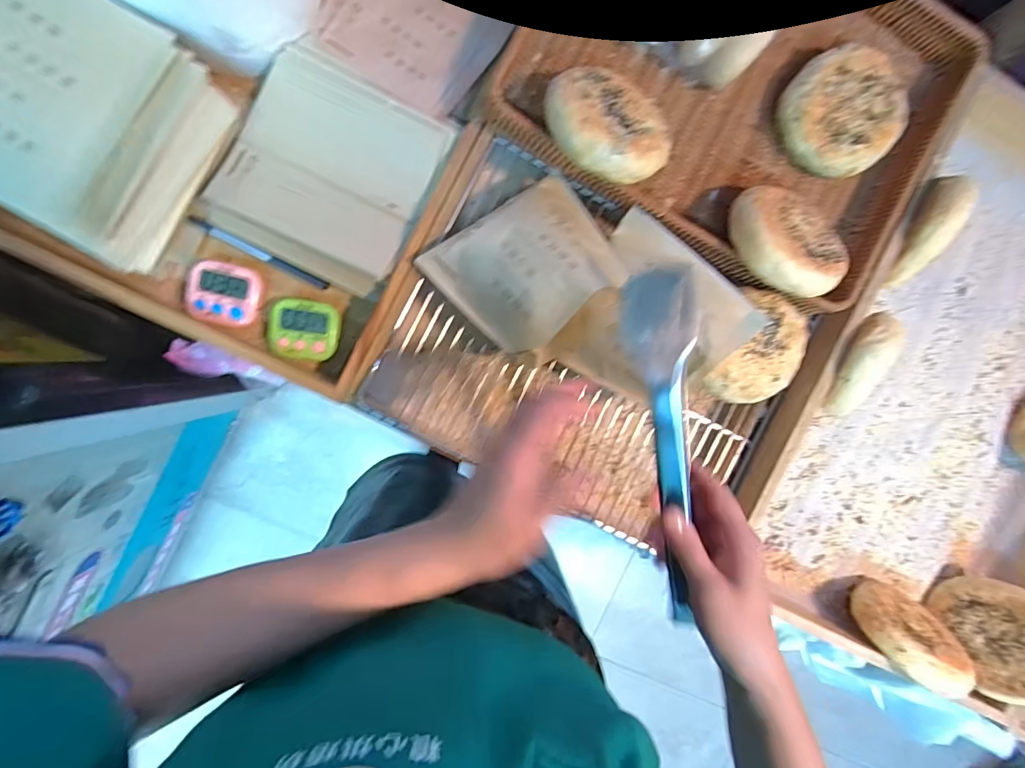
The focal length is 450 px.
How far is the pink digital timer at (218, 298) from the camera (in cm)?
45.1
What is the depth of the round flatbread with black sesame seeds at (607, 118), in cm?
40.5
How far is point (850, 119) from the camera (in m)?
0.439
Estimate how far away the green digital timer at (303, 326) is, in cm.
46.8
